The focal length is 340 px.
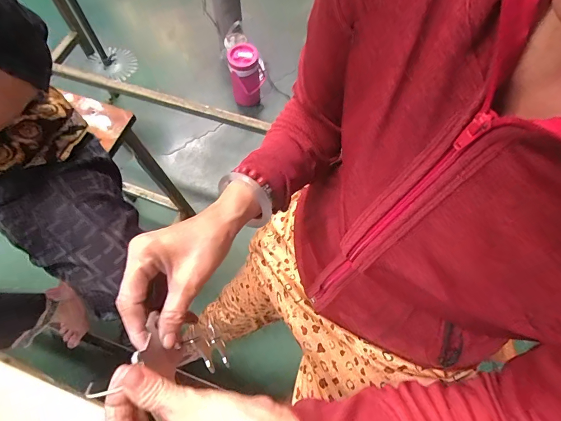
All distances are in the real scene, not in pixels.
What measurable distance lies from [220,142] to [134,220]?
0.904 metres

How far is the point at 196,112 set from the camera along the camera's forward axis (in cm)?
109.2

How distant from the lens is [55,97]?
601 millimetres

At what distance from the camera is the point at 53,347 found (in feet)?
3.272

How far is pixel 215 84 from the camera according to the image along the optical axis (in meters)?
1.547

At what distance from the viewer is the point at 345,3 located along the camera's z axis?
0.737ft

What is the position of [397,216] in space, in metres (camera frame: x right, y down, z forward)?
(0.083, 0.005, 0.245)

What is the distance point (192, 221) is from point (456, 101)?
0.212m

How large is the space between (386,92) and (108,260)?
48.9 centimetres

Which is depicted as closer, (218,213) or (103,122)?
(218,213)

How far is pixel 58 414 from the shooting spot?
14.59 inches

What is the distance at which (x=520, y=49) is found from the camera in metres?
0.164

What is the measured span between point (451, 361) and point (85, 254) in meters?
0.522

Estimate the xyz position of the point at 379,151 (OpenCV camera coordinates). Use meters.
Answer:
(0.069, -0.041, 0.239)

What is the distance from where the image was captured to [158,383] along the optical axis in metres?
0.226

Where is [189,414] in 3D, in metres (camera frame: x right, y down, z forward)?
(-0.058, 0.129, 0.217)

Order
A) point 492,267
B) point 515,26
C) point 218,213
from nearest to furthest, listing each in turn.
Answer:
1. point 515,26
2. point 492,267
3. point 218,213

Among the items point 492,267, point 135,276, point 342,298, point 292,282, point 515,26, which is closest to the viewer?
point 515,26

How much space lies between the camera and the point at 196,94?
1514 millimetres

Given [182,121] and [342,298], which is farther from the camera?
[182,121]

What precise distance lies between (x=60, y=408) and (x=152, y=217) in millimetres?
1034

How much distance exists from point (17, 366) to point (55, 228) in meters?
0.211

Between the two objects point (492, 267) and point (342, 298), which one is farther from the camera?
point (342, 298)
